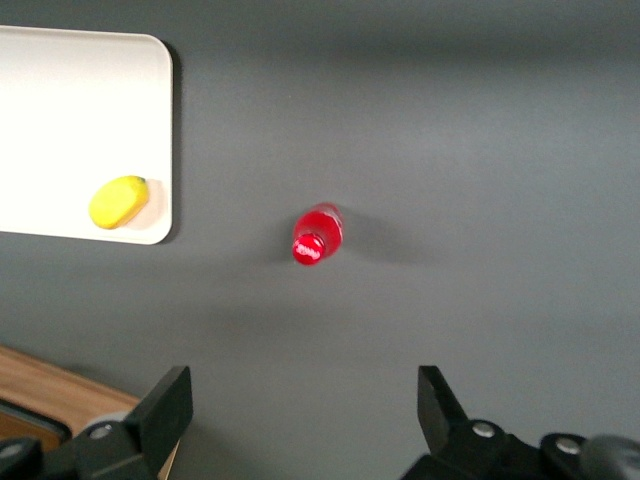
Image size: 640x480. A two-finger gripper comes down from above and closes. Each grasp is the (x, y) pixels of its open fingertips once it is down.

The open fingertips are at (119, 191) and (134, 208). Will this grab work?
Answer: No

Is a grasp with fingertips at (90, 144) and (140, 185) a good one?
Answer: No

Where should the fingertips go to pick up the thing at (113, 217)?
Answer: [[100, 180], [145, 225]]

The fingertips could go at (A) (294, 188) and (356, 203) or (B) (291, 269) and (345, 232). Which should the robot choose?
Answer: B

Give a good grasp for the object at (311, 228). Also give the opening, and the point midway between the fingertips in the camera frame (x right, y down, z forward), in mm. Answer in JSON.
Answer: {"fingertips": [[288, 226], [339, 252]], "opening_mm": 53, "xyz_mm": [-10, -1, 356]}

